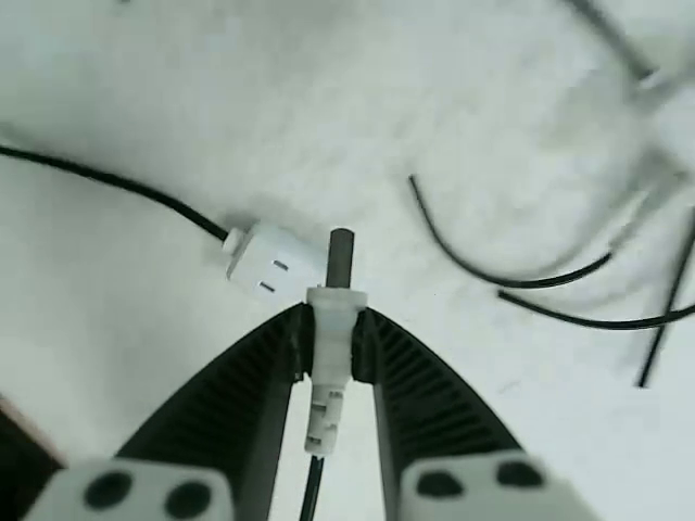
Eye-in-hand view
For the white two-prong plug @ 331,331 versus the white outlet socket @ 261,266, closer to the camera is the white two-prong plug.
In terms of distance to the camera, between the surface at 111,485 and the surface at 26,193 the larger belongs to the surface at 26,193.
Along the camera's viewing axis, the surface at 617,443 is twenty-nine centimetres out.
